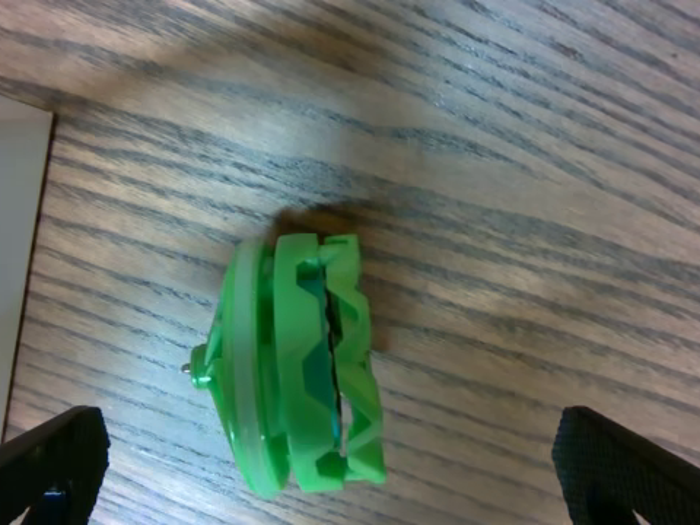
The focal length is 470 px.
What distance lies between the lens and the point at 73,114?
109 mm

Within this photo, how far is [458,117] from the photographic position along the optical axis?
10.8 centimetres

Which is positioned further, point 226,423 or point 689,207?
point 689,207

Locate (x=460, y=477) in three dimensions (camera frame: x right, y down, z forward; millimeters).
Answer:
(31, 62, 137)

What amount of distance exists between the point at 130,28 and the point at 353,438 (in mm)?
99

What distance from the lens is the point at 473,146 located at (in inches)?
4.30

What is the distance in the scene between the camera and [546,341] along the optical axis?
12.4 cm

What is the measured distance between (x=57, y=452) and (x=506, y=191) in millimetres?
105

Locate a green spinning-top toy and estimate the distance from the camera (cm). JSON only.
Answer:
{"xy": [296, 363], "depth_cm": 7.3}

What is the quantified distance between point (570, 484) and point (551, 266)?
0.161ft

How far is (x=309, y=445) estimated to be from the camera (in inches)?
2.91

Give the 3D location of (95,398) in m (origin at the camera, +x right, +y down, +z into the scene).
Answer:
(-0.074, 0.040, 0.133)

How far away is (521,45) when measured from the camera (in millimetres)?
103

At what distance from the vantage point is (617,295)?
0.391 feet

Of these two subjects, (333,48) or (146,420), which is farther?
(146,420)

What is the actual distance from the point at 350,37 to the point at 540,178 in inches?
2.11

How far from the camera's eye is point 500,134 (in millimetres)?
108

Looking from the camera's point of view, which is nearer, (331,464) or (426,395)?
(331,464)
